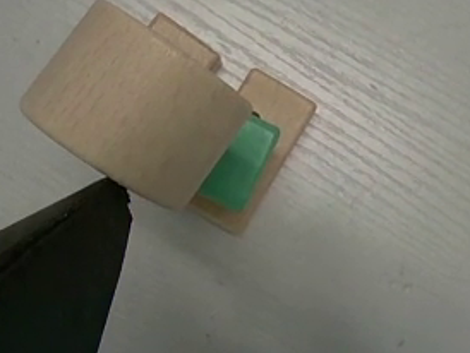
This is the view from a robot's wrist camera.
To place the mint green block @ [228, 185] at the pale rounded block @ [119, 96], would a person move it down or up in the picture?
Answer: Up
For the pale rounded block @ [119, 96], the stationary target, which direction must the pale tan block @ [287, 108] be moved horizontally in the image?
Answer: Left
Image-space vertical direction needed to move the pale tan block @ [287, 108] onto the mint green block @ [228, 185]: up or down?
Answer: Down
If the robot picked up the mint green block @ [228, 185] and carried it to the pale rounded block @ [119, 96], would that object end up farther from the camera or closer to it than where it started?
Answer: Closer
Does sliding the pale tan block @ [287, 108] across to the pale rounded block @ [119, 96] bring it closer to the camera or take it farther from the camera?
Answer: Closer
